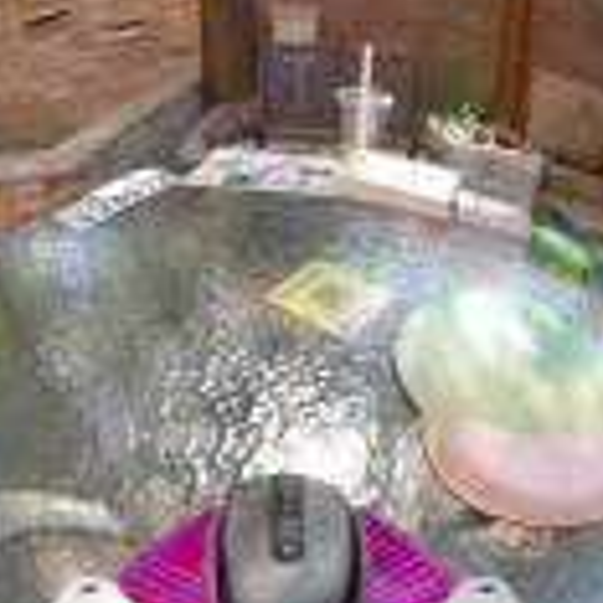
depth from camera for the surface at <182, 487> 26 cm
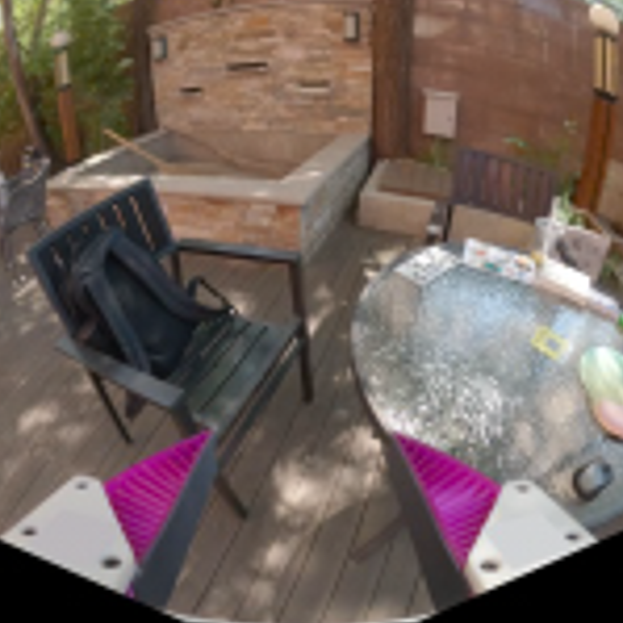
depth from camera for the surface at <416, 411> 54 cm
